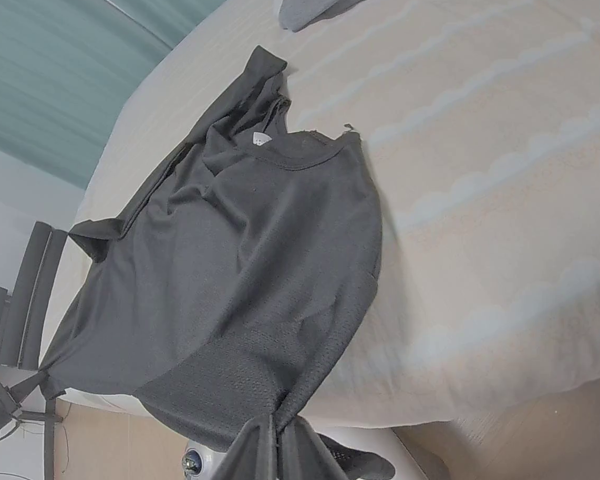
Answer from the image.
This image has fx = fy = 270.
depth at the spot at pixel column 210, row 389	111 mm.
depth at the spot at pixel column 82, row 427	1189 mm.
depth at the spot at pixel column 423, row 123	192 mm.
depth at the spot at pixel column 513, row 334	114 mm.
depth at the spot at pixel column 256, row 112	296 mm.
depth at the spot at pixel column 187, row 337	212 mm.
